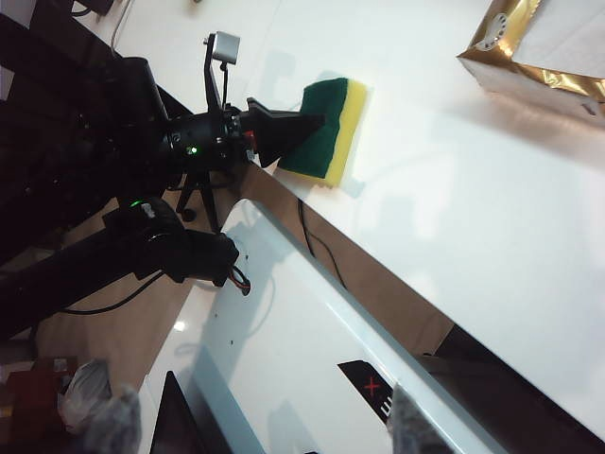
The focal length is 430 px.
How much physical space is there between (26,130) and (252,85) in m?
3.65

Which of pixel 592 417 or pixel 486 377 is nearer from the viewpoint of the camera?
pixel 592 417

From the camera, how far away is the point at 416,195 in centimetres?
37.2

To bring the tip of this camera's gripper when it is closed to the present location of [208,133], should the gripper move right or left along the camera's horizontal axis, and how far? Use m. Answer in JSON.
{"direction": "left", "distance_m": 0.087}

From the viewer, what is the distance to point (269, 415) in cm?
46.2

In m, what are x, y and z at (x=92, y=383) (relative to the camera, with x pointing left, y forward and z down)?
(1.451, 2.906, 1.061)

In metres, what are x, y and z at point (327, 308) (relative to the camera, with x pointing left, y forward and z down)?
(-0.020, 0.431, 0.083)

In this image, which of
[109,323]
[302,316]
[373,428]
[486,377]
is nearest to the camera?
[373,428]

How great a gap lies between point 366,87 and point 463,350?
0.73 m

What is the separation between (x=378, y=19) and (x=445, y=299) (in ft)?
0.95

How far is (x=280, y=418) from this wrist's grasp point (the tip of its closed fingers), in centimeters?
39.1

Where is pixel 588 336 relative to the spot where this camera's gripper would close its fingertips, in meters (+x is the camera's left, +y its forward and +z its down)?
(-0.181, 0.169, 0.031)

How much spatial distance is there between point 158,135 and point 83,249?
14.3 centimetres

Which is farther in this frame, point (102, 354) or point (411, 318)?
point (102, 354)

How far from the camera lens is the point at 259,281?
1.697 feet

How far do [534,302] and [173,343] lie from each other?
0.51 metres

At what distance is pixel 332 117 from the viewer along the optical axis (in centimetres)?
44.8

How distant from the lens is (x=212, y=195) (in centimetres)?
215.2

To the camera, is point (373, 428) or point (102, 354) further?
point (102, 354)

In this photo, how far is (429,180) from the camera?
365 millimetres

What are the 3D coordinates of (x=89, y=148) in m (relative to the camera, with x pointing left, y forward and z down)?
(0.200, 0.396, -0.071)

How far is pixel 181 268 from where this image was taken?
496 millimetres

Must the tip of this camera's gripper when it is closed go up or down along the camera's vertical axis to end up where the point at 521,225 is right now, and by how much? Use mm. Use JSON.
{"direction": "up", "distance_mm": 37}

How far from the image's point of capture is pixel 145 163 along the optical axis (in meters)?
0.41

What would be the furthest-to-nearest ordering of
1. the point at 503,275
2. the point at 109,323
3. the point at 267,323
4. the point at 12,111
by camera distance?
the point at 12,111
the point at 109,323
the point at 267,323
the point at 503,275

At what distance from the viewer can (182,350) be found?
0.61 metres

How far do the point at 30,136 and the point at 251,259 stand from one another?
3.76 metres
